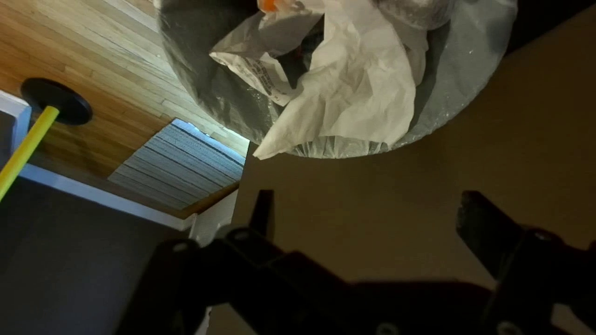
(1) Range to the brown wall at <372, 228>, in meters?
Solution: Roughly 0.63 m.
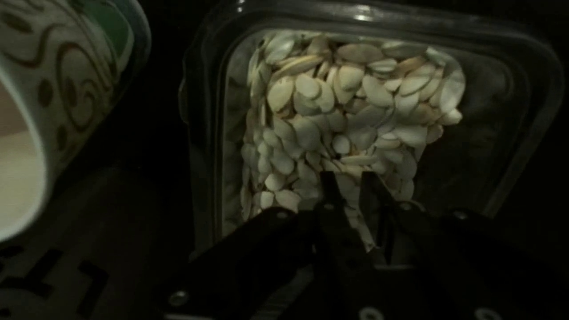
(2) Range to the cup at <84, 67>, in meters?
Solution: Roughly 0.11 m.
